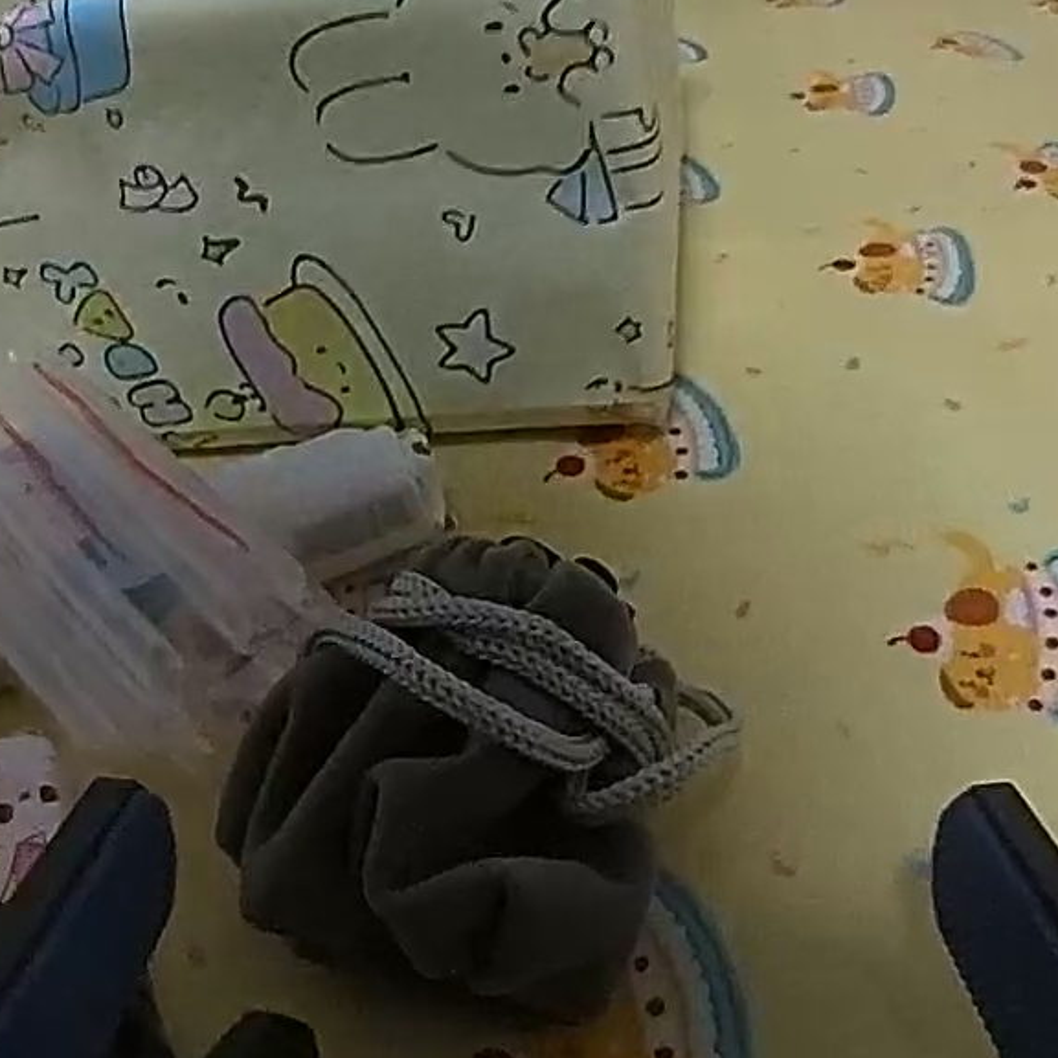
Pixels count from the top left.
the dark grey drawstring pouch how wide
Use meters. 0.049
Now determine: the cartoon-printed fabric box @ <280, 151> or the dark grey drawstring pouch, which is farther from the camera? cartoon-printed fabric box
